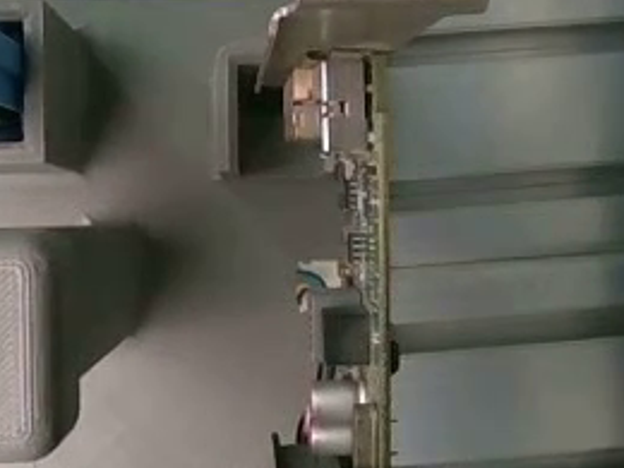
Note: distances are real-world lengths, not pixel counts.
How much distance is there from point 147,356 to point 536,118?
4.94 inches

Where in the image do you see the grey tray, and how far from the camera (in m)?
(164,435), 0.258 m

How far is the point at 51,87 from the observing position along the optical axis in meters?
0.22

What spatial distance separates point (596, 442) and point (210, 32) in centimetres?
15.6

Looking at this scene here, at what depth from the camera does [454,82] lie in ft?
0.86

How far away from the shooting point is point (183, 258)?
257mm

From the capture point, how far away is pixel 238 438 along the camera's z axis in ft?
0.85

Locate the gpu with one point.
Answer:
(361,243)

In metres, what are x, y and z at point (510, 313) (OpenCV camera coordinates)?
(0.055, 0.022, 0.265)

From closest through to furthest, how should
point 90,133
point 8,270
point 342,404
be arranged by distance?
point 8,270, point 342,404, point 90,133

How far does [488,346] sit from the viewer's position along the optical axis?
0.27m

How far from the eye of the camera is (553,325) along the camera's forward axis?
0.27 m

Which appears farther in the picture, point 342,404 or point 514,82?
point 514,82

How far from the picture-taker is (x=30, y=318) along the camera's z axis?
116 mm

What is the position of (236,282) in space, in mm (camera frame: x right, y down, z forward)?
(-21, 13, 258)

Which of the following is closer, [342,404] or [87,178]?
[342,404]

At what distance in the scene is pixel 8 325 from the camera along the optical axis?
115mm

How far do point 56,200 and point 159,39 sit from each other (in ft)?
0.17

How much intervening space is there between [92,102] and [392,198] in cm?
8.6
